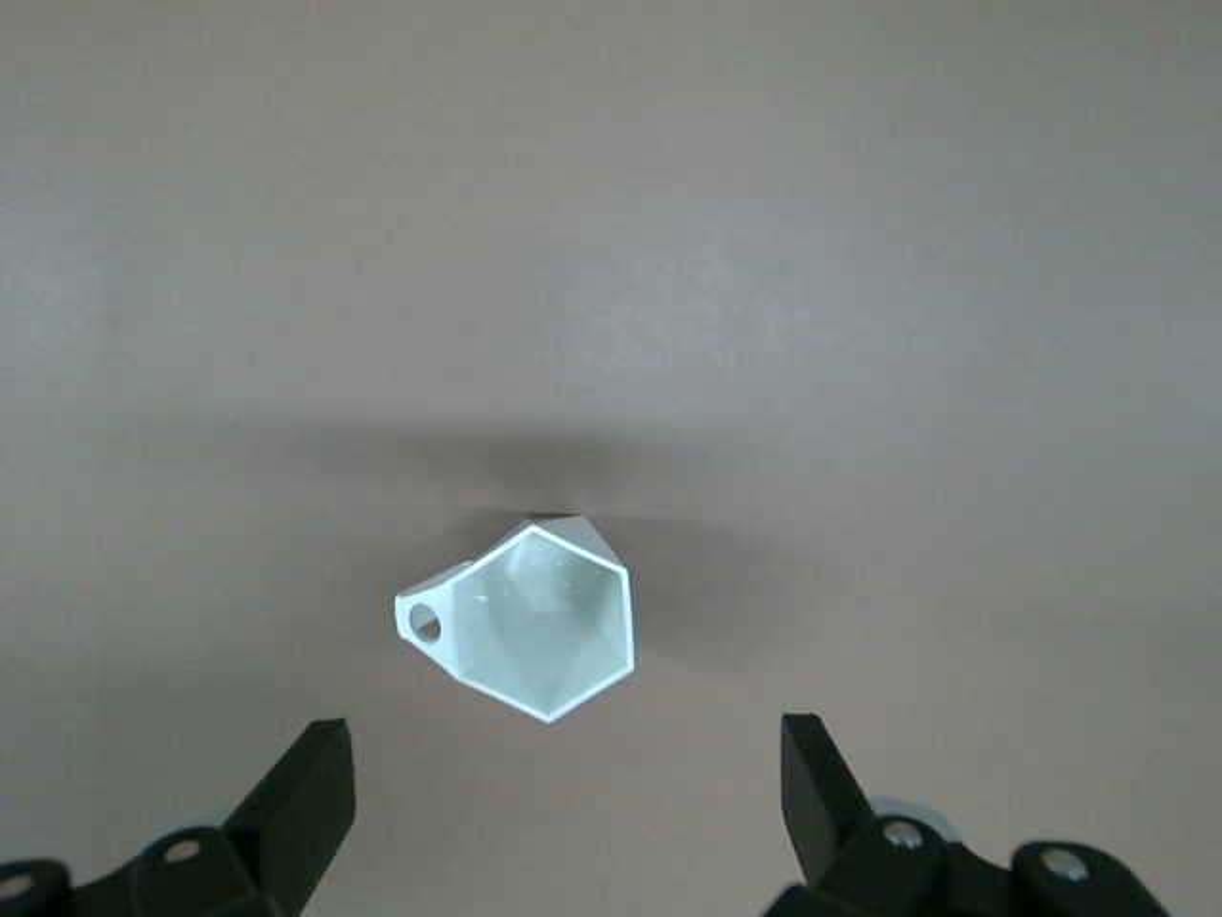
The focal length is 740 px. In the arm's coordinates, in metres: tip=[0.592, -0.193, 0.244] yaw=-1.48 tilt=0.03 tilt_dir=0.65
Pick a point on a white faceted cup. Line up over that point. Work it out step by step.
White faceted cup: at (472, 621)
Where the gripper would land: (598, 543)
Error right in the image: about -0.060 m
Error up in the image: about -0.033 m
Image right, in the arm's axes = (cos(yaw), sin(yaw)) = (cos(-1.48), sin(-1.48)) = (0.091, -0.996)
Image up, in the arm's axes = (-sin(yaw), cos(yaw)) = (0.996, 0.091)
Move = error right * image right + error up * image up = -0.060 * (0.091, -0.996) + (-0.033) * (0.996, 0.091) = (-0.038, 0.057) m
Goal = tip + move = (0.592, -0.193) + (-0.038, 0.057) = (0.554, -0.136) m
Length of the move = sqrt((-0.038)^2 + 0.057^2) = 0.069 m
Already lined up (within 0.02 m)? 0.069 >= 0.02, so no
